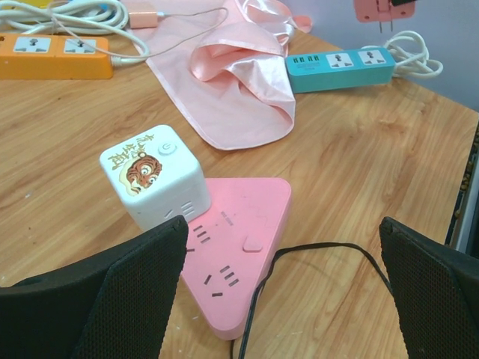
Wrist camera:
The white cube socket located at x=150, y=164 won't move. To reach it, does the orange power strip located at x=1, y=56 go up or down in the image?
down

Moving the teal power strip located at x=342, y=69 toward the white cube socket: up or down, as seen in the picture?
down

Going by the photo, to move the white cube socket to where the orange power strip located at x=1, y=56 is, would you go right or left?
left

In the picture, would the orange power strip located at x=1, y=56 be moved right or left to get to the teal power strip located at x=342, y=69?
right

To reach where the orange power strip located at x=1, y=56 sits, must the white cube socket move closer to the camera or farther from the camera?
farther

